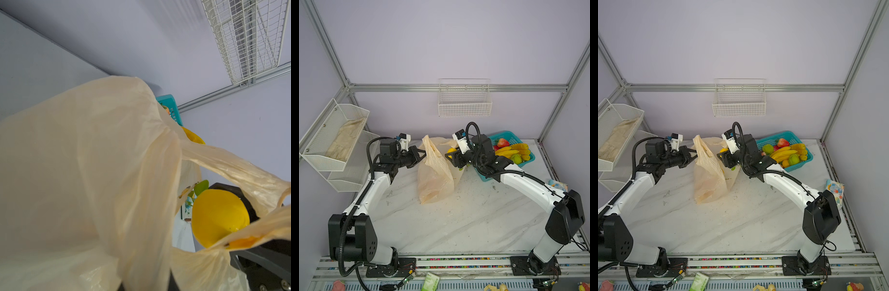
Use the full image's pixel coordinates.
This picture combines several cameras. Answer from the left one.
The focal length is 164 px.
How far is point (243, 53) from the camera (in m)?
0.52
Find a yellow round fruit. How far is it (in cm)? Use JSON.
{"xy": [219, 216], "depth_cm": 16.6}
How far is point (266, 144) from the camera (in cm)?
69.5
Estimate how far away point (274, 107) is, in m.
0.69
